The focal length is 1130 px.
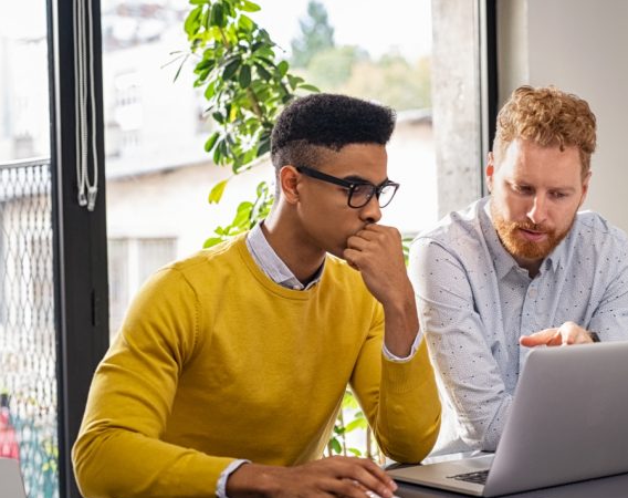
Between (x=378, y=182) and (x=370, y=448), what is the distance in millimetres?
1655

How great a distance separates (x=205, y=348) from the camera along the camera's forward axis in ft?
6.05

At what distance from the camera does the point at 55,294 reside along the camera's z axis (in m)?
2.91

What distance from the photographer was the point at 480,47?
3.55m

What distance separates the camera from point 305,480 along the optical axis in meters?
1.49

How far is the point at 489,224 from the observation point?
2251 millimetres

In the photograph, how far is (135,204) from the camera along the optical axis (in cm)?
305

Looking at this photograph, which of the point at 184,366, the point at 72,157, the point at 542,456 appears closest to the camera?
the point at 542,456

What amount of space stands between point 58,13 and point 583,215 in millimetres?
1401

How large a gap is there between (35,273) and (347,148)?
4.37ft

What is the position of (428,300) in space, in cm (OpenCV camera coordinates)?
(21, 10, 211)

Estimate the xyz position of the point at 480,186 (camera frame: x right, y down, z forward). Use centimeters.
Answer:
(52, -20, 354)

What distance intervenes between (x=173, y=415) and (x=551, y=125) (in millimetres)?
884

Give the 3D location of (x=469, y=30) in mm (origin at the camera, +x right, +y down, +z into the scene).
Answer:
(491, -691, 3561)

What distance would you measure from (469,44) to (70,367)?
5.26 feet

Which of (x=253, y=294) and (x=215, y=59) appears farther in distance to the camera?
(x=215, y=59)

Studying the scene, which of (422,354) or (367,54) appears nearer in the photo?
(422,354)

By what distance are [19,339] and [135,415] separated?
1376 mm

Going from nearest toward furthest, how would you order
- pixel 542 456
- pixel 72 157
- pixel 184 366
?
pixel 542 456 < pixel 184 366 < pixel 72 157

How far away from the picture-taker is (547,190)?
7.00 ft

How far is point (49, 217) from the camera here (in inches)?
115

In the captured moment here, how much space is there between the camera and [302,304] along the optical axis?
192cm

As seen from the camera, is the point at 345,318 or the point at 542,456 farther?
the point at 345,318
